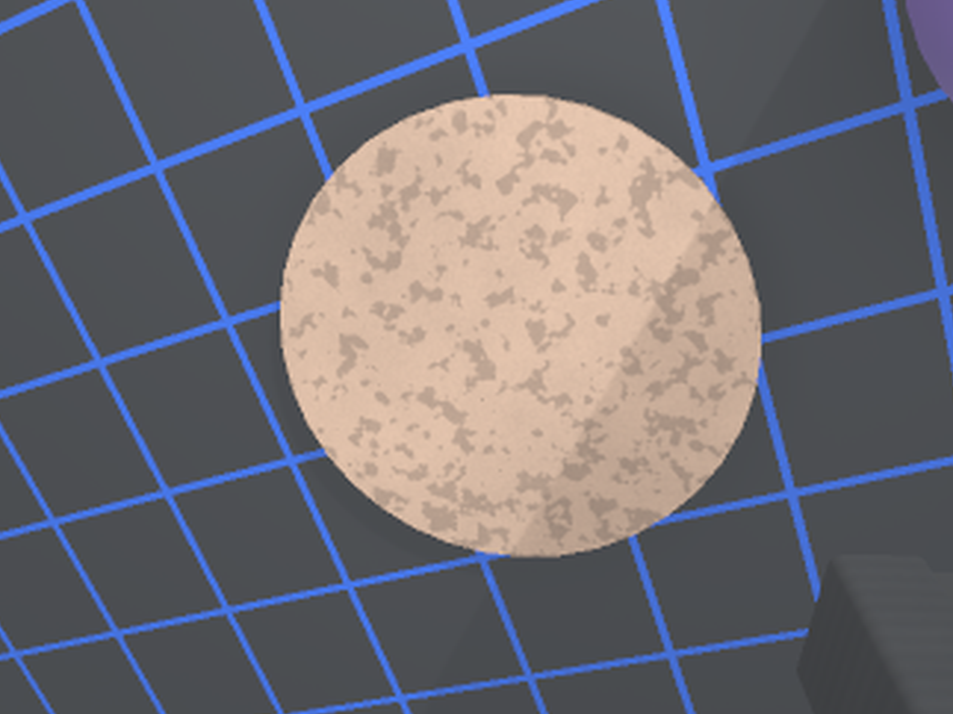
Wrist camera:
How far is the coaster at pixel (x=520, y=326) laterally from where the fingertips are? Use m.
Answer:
Right: 0.020 m
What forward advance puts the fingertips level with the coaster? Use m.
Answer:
0.097 m
